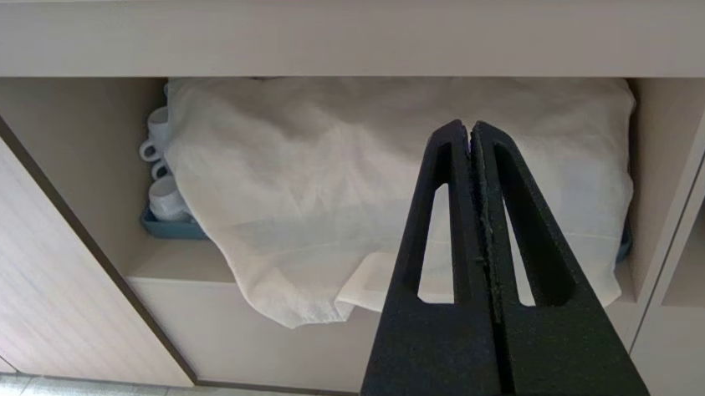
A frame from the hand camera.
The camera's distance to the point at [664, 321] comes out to 75.9 cm.
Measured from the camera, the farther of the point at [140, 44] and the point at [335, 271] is the point at [335, 271].
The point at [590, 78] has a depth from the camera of 74.6 cm.
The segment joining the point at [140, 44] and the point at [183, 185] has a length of 33.8 cm.
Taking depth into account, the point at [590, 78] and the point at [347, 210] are 40.8 cm apart.
